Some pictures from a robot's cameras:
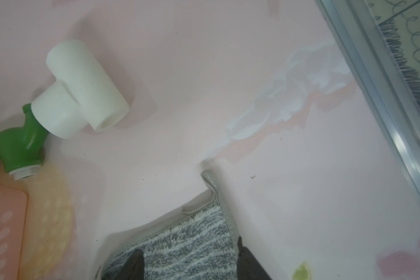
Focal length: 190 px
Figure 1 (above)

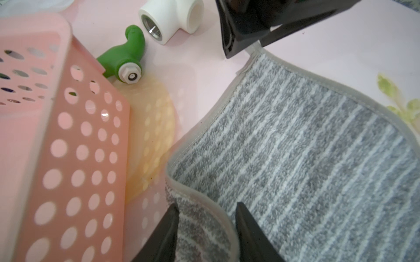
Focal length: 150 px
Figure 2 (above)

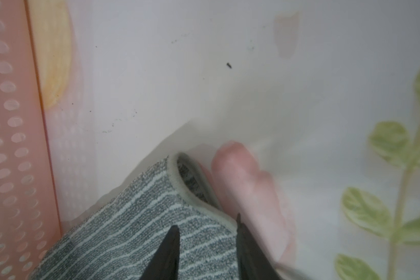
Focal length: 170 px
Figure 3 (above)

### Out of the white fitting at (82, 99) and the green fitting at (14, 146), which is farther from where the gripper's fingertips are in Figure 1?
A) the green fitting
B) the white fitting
A

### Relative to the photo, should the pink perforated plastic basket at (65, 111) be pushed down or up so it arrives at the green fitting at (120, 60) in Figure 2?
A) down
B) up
B

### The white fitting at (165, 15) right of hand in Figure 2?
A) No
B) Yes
A

